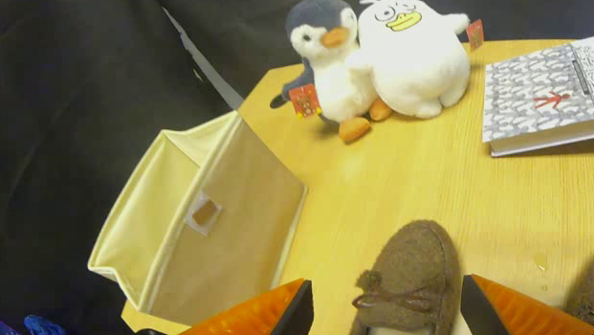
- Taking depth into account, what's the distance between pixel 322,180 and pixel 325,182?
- 0.8 centimetres
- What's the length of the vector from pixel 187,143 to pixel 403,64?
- 31.7 centimetres
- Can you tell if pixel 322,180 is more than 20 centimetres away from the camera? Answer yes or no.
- yes
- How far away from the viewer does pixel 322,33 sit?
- 36.7 centimetres
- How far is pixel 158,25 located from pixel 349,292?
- 104.8 centimetres
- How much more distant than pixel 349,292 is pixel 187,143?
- 10.1 centimetres
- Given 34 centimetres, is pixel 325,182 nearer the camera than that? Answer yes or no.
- no
